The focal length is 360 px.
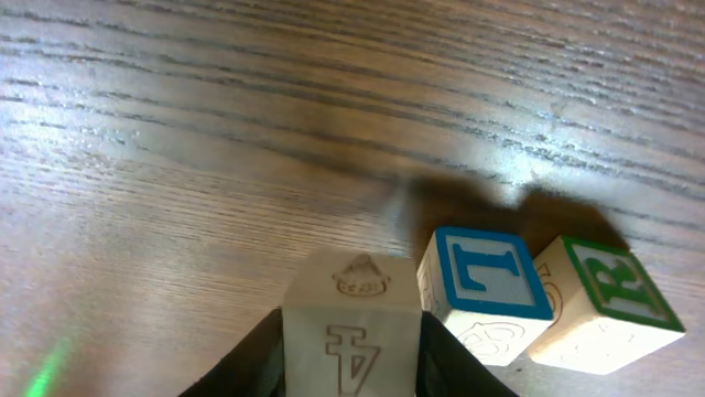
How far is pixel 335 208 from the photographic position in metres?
0.113

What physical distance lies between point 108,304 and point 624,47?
204mm

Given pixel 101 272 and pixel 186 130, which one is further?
pixel 101 272

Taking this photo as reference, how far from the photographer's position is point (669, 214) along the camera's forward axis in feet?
0.356

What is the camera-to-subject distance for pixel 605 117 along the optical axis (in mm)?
88

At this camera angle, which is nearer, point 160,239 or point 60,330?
point 160,239

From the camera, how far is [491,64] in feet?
0.263

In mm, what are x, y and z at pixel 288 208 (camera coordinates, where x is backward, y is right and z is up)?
(-114, -19, -4)

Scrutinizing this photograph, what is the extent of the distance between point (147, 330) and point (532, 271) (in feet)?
0.572

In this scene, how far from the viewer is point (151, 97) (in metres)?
0.089

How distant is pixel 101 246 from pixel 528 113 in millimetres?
148

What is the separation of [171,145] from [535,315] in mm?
109

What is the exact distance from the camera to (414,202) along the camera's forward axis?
4.31 inches

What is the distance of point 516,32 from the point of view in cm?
7.5

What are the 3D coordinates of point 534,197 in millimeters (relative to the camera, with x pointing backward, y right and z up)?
(-106, 55, 0)

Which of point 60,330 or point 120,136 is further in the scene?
point 60,330

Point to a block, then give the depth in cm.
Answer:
(353, 300), 7.6 cm

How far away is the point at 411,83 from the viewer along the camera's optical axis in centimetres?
8.4
